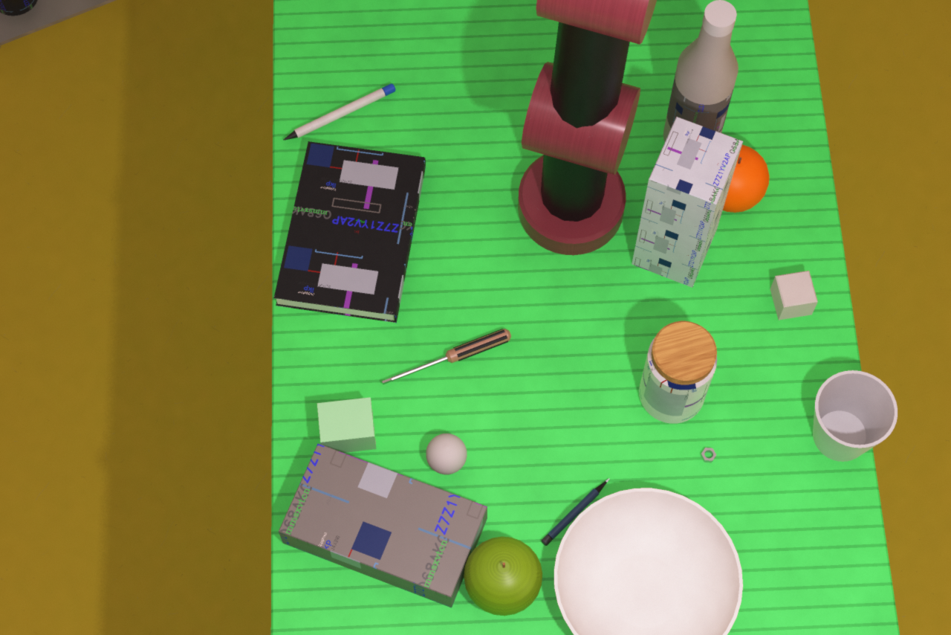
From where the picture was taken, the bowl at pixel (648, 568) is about 1.60 metres away.
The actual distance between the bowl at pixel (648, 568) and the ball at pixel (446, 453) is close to 0.22 metres.
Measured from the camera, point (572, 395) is 1.68 metres away.
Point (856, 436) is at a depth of 1.65 metres.
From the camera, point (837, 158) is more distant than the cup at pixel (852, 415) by 0.92 metres.
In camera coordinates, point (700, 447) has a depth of 1.65 metres.
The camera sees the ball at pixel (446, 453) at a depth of 1.61 metres.
